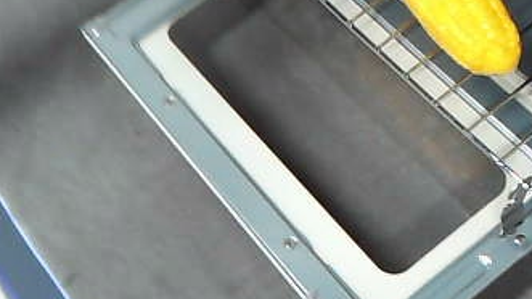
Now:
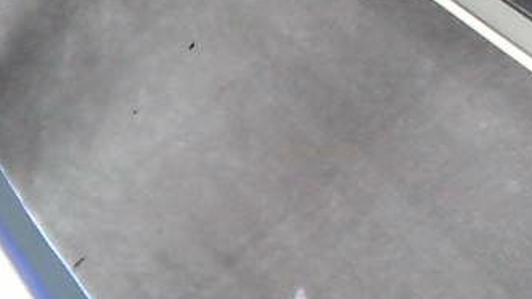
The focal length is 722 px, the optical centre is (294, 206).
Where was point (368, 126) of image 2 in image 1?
[374, 173]
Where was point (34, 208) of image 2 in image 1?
[23, 219]
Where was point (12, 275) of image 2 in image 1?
out of view
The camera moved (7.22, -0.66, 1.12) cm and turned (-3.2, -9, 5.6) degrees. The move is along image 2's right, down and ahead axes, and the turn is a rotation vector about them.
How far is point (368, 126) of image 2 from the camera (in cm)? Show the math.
In image 1: (374, 173)
Lens distortion: small
Without the rotation = (374, 173) rotated by (3.2, 9, -5.6) degrees = (487, 117)
Shift in x = 487 - 368 = 119 px
Pixels from centre = 487 - 294 = 193 px
Depth = (focal length * move right - pixels from centre * move ahead) / shift = (722 * 7.22 - 193 * 1.12) / 119 = (5212.84 - 216.16) / 119 = 4996.68 / 119 = 42.0 cm
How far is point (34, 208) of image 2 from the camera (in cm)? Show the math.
In image 1: (23, 219)
Lens distortion: small
Without the rotation = (23, 219) rotated by (3.2, 9, -5.6) degrees = (147, 199)
Shift in x = 147 - 34 = 113 px
Pixels from centre = 147 - 294 = -147 px
Depth = (focal length * move right - pixels from centre * move ahead) / shift = (722 * 7.22 - (-147) * 1.12) / 113 = (5212.84 - (-164.64)) / 113 = 5377.48 / 113 = 47.6 cm
